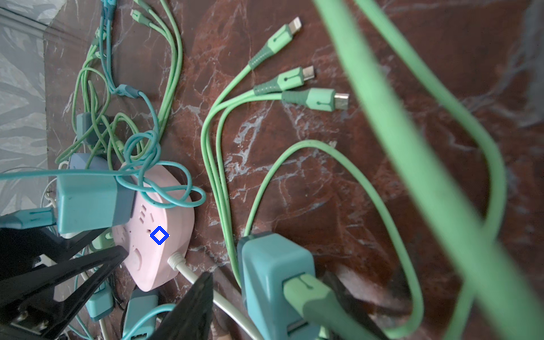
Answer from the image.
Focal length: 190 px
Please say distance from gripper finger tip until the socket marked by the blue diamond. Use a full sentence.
The separation between the fingertips and the socket marked by the blue diamond measures 0.105 m.
